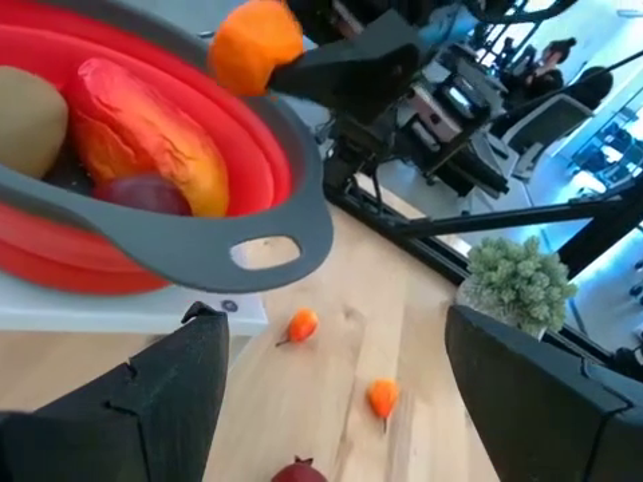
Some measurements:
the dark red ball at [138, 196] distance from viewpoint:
18 centimetres
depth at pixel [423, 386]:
49 centimetres
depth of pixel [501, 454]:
8 centimetres
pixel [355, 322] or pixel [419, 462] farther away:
pixel [355, 322]
